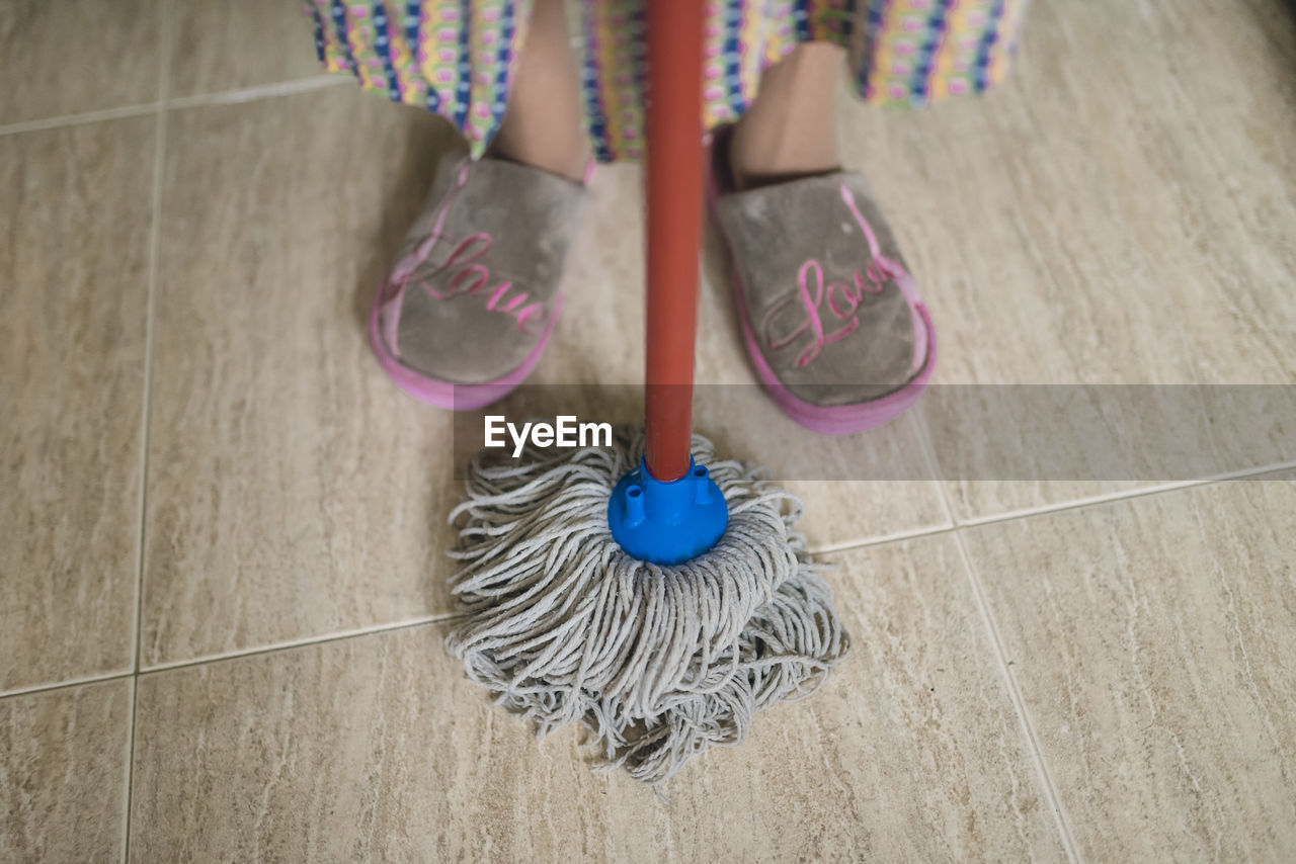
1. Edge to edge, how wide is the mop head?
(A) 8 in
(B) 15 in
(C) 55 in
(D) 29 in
A
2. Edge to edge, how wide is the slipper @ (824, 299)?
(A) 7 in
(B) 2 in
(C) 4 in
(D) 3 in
C
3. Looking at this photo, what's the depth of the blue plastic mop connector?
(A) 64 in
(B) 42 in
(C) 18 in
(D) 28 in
D
